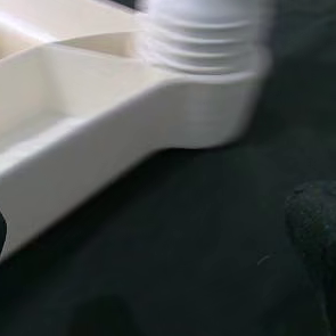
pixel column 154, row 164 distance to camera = 8in
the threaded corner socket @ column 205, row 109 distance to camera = 7in
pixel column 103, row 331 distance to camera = 6in
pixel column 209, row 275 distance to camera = 6in
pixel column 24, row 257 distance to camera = 6in
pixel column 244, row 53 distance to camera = 7in
